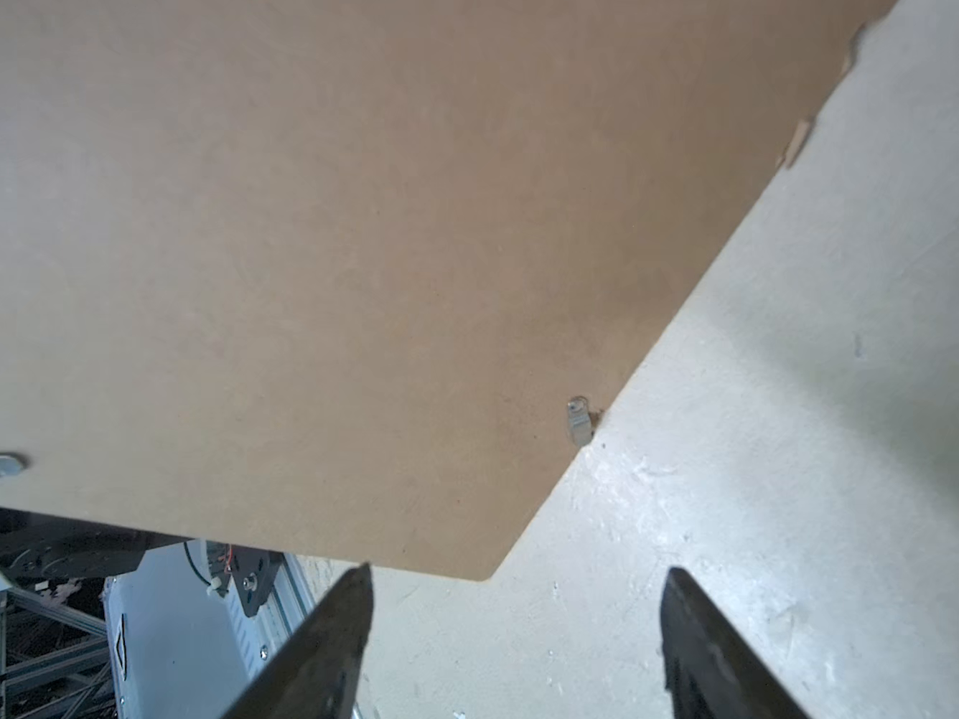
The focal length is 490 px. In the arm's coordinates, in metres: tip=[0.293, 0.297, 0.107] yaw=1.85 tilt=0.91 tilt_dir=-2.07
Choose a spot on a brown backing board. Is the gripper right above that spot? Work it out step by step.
Brown backing board: at (290, 185)
Spot straight below the gripper: (695, 512)
Gap right in the image ≈ -0.039 m
Gap up in the image ≈ 0.081 m
Image right, in the arm's axes = (cos(yaw), sin(yaw)) = (cos(1.85), sin(1.85)) = (-0.276, 0.961)
Image up, in the arm's axes = (-sin(yaw), cos(yaw)) = (-0.961, -0.276)
Move = gap right × image right + gap up × image up = -0.039 × (-0.276, 0.961) + 0.081 × (-0.961, -0.276) = (-0.067, -0.060) m
Target = tip + move = (0.293, 0.297) + (-0.067, -0.060) = (0.226, 0.237) m
Distance to move = √((-0.067)² + (-0.060)²) = 0.090 m
Lined up (within 0.02 m)? 0.090 ≥ 0.02, so no
